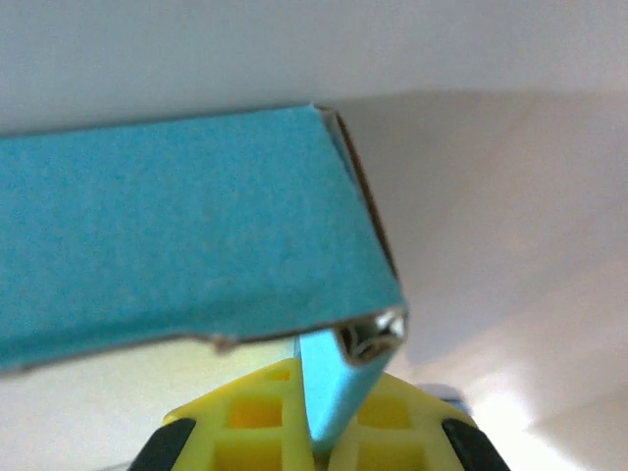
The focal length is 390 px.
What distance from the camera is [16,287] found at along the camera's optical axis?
0.039 m

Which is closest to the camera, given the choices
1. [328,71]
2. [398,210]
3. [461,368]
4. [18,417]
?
[328,71]

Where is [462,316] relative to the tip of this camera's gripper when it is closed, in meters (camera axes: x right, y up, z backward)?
(0.043, 0.010, -0.018)

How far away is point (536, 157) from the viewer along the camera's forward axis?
0.211ft

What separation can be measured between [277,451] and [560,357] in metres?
0.193

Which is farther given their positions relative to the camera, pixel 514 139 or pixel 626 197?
pixel 626 197

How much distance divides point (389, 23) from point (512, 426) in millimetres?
462

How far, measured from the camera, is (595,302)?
138 mm

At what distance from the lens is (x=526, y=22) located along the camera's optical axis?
1.75 inches

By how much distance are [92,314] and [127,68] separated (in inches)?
1.08

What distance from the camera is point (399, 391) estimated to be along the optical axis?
7.2 cm

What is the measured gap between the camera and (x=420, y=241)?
7.5 centimetres

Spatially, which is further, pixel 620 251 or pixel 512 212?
pixel 620 251

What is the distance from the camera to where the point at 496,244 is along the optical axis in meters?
0.084

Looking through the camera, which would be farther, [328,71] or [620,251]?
[620,251]

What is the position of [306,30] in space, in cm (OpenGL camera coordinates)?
(-0.1, 2.3, -4.3)

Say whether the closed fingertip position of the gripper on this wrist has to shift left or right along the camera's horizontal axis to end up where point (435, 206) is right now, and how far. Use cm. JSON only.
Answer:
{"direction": "right", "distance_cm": 2.0}

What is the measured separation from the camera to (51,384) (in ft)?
0.268

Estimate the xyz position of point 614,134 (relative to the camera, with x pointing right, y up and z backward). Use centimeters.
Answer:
(5.2, 1.7, -6.5)

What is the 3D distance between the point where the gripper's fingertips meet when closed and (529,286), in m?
0.065

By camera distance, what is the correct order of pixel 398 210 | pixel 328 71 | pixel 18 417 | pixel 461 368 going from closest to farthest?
pixel 328 71 → pixel 398 210 → pixel 18 417 → pixel 461 368

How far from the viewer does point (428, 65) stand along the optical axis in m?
0.046

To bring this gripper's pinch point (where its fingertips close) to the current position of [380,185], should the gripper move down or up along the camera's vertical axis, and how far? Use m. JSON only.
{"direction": "up", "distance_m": 0.041}

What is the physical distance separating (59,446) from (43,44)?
4.62 inches

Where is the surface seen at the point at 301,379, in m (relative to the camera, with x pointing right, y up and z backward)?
(-0.002, -0.029, -0.077)

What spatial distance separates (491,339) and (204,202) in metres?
0.127

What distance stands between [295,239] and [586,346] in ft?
0.688
